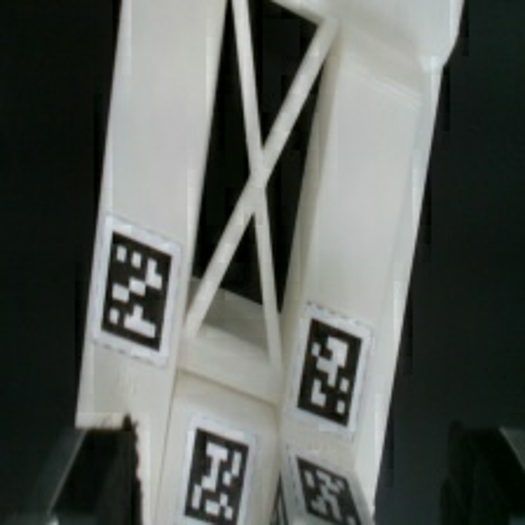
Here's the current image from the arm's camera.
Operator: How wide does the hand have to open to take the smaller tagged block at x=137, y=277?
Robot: 0.025 m
